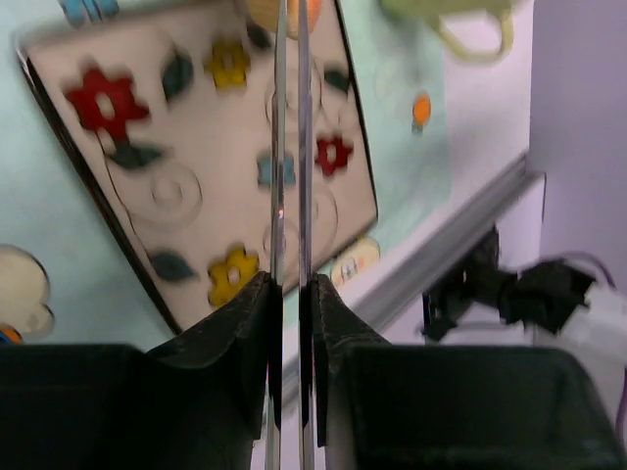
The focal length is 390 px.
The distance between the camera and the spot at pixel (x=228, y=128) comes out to 258 millimetres.
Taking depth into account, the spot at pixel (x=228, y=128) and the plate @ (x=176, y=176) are 49 millimetres apart.
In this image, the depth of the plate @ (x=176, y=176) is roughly 240 millimetres.
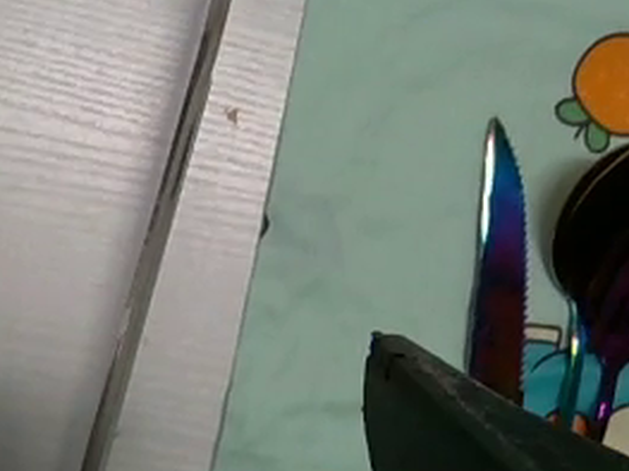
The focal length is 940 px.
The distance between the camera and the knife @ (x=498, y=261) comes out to 317 millimetres.
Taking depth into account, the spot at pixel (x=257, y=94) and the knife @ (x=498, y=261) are 95 millimetres apart.
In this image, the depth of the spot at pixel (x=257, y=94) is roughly 293 millimetres.
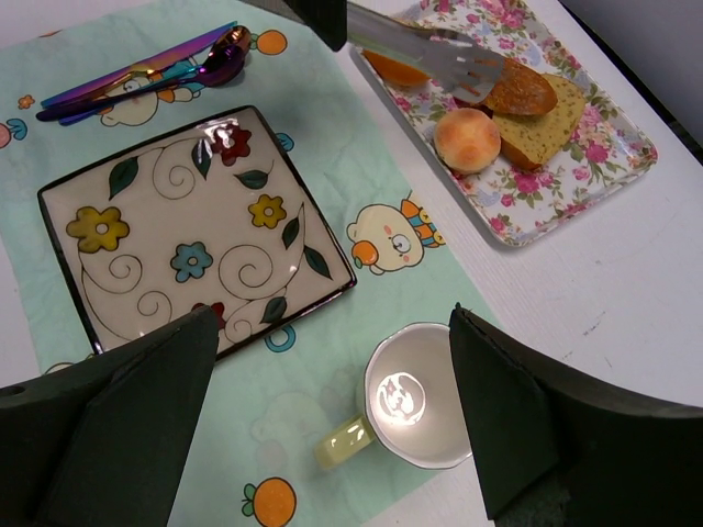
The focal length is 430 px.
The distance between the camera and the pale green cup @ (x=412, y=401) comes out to 347 millimetres.
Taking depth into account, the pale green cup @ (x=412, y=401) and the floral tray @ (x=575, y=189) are 274 millimetres apart.
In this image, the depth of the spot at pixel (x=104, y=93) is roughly 432 millimetres.
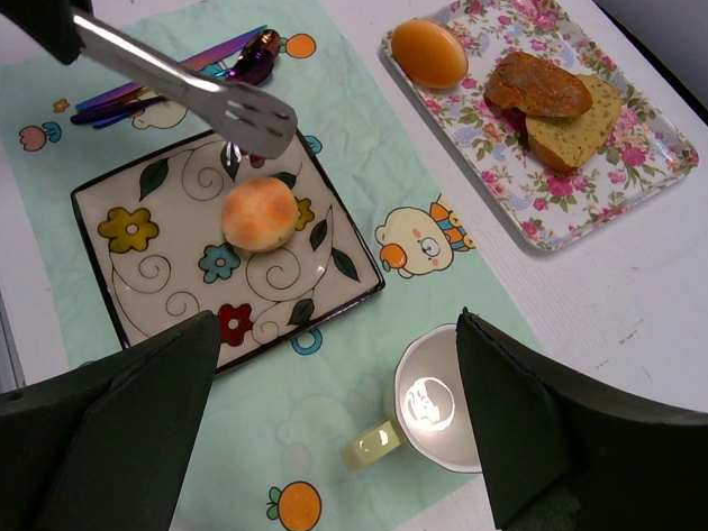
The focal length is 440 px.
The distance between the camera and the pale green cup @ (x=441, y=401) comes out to 345 millimetres.
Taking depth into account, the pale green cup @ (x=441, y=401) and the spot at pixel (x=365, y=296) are 103 millimetres apart.
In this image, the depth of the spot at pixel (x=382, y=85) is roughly 469 millimetres.
